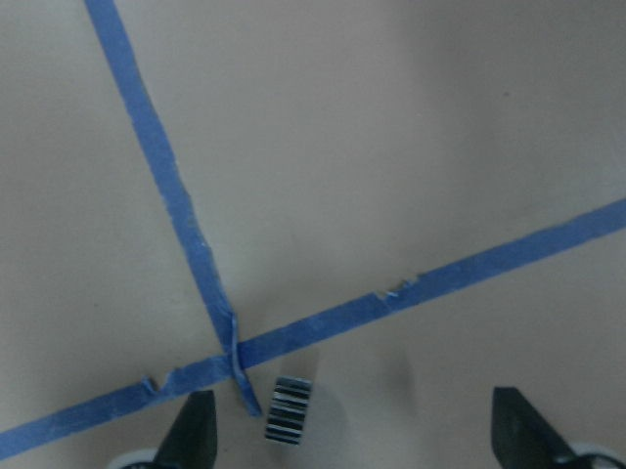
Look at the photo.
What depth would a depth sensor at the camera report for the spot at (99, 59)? 6 in.
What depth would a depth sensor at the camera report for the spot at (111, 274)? 7 in.
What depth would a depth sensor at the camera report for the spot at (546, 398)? 7 in.
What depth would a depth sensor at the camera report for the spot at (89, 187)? 7 in.
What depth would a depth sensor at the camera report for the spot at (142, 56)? 6 in.
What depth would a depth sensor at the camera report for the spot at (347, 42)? 6 in.
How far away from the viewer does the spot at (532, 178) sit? 6 in.
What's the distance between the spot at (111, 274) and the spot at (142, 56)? 3 in.
